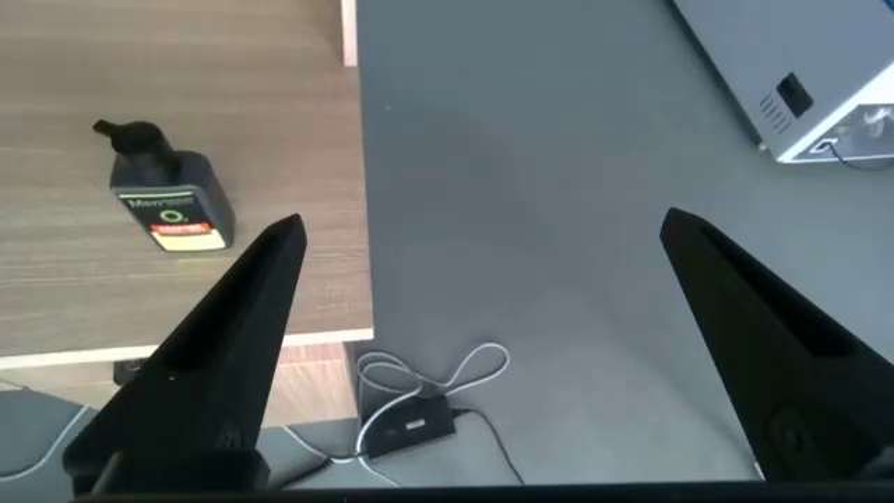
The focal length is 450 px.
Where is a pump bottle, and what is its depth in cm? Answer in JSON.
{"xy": [164, 199], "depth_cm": 34.4}
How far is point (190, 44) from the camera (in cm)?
49.8
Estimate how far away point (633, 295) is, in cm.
128.5
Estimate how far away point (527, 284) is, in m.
1.248
